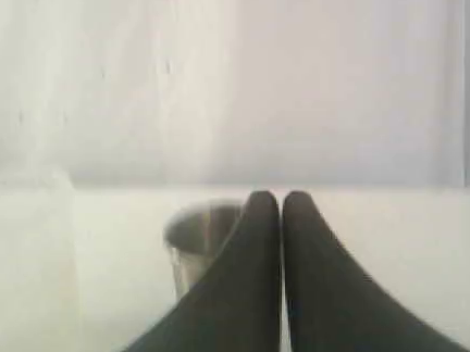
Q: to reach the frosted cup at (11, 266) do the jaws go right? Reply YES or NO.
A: NO
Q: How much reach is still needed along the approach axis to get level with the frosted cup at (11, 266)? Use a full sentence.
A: Along where the gripper points, the separation between its tips and the frosted cup at (11, 266) is 24.8 cm.
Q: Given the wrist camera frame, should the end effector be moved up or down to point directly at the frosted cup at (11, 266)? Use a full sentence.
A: In this camera frame, the fingers aim at the frosted cup at (11, 266) once they move down.
